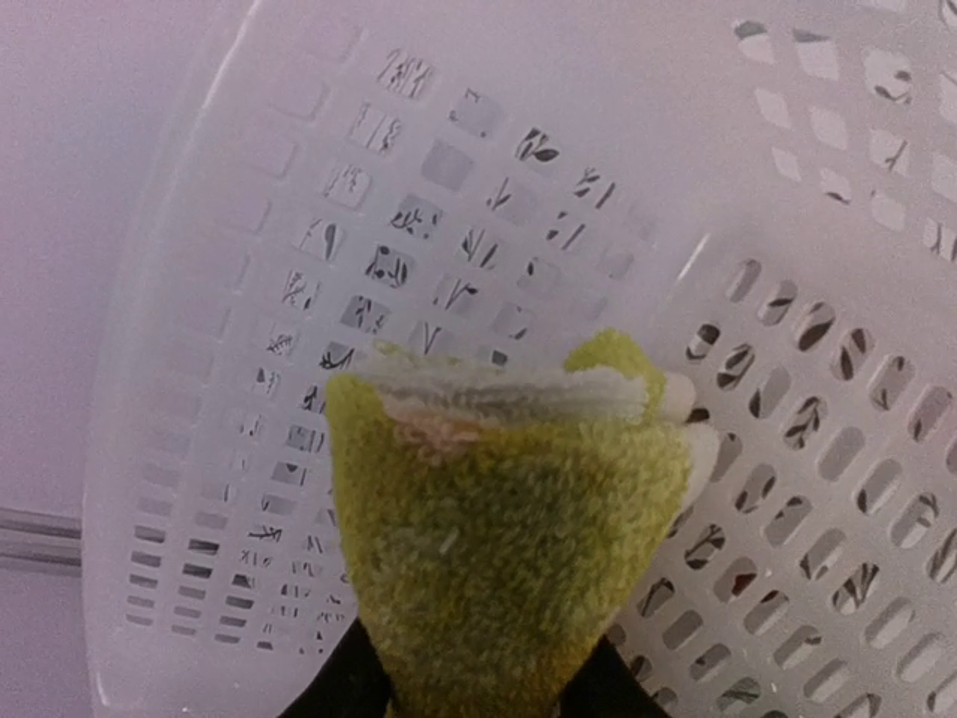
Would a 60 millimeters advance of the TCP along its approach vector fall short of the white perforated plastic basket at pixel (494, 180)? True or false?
False.
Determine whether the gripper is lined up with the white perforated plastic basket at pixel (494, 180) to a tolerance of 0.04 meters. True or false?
False.
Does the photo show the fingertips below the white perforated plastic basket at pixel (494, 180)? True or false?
True.
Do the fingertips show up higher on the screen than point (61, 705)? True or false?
True.
